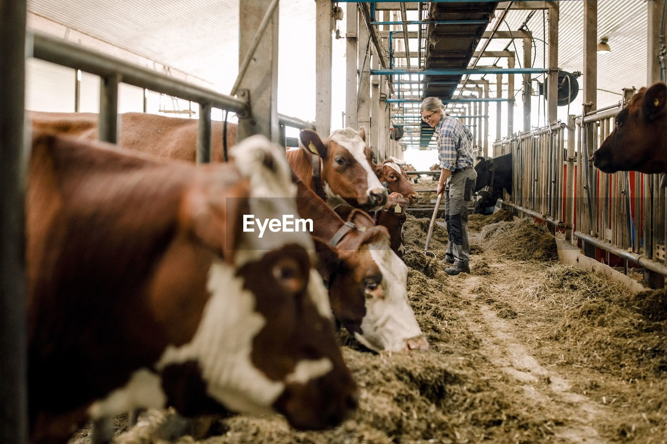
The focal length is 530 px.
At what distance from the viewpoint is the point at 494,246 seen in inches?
335

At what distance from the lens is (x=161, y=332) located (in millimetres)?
1136

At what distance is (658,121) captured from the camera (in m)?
3.82

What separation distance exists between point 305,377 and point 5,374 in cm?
60

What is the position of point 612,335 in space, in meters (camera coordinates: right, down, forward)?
(2.01, 0.82, 3.83)

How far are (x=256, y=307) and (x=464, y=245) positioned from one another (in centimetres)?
603

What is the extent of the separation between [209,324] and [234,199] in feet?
0.92

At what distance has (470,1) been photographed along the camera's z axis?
19.3 ft

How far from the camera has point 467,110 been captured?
103ft

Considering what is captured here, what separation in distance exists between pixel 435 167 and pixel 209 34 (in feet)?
33.0

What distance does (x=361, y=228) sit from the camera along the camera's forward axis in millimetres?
3320

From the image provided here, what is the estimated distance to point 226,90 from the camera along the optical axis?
74.8ft

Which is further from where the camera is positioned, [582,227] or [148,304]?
[582,227]

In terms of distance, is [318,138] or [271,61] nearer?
[271,61]

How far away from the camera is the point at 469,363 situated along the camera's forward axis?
328 centimetres

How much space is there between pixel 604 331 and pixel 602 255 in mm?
3158

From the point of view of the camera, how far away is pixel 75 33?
14225 mm

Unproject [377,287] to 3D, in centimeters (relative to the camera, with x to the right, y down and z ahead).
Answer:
(24, 37, 296)

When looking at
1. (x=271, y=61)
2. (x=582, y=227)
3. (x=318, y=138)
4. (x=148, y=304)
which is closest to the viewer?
(x=148, y=304)

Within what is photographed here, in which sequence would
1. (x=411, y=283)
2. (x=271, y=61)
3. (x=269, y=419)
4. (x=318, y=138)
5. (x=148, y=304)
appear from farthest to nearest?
(x=411, y=283)
(x=318, y=138)
(x=271, y=61)
(x=269, y=419)
(x=148, y=304)

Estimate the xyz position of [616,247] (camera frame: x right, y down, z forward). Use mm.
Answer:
(2949, 264, 5530)

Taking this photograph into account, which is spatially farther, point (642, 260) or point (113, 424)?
point (642, 260)

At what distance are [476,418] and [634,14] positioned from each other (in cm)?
1753
